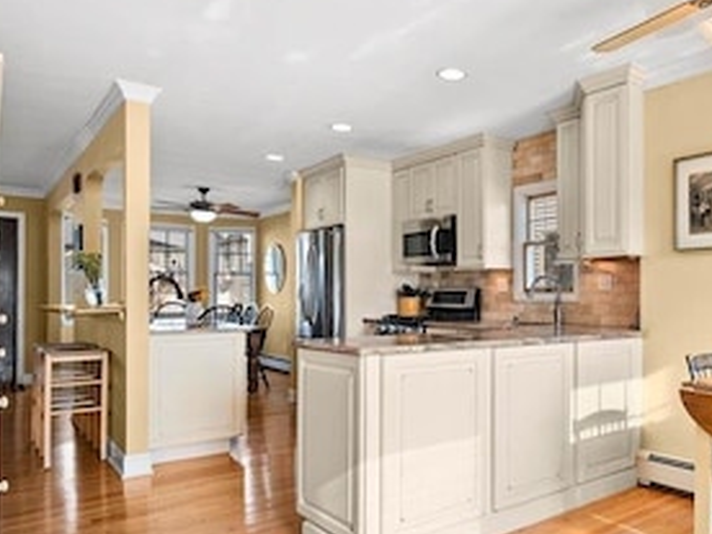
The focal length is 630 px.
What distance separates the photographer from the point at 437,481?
2.63 metres

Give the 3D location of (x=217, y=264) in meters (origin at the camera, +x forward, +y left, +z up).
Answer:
(10.44, 1.84, 0.00)

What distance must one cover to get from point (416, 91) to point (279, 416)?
3350mm

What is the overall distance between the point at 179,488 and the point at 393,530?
6.11ft

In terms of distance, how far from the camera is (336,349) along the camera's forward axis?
269cm

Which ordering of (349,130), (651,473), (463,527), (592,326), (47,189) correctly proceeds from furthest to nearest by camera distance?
(47,189)
(349,130)
(592,326)
(651,473)
(463,527)

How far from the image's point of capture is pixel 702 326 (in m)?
3.02

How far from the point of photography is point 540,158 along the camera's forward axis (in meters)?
4.52

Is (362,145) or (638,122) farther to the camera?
(362,145)

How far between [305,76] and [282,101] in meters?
0.62

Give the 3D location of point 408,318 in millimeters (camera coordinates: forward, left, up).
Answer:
(5437, -507, -450)

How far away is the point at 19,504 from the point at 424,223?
3239mm

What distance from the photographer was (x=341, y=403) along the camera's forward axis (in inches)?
105

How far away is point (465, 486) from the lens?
2.70m

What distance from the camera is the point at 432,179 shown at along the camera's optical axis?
5356mm

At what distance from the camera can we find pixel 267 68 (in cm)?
393

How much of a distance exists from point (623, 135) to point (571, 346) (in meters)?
1.30

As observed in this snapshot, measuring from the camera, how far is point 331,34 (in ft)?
10.9

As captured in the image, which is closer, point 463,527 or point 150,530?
point 463,527

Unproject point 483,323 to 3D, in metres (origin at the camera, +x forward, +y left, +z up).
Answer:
(4.98, -1.06, -0.46)

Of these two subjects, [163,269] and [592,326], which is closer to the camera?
[592,326]

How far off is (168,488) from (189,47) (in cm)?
245

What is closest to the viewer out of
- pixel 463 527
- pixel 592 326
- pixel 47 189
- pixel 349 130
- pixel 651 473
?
pixel 463 527
